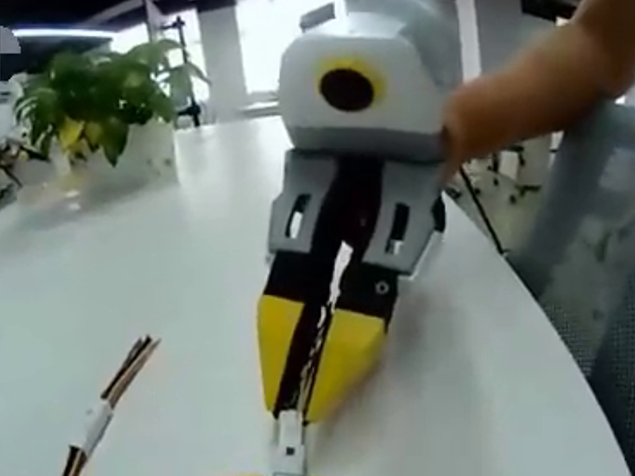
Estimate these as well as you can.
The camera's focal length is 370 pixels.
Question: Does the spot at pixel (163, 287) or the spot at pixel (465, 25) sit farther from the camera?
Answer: the spot at pixel (465, 25)

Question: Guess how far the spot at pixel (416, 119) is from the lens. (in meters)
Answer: roughly 0.148 m

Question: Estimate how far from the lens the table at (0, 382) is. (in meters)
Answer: roughly 0.174 m

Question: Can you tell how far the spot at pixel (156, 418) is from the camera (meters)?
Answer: roughly 0.156 m

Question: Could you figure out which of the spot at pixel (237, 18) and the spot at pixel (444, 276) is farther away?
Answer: the spot at pixel (237, 18)

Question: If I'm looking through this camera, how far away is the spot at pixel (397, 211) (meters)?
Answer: roughly 0.162 m

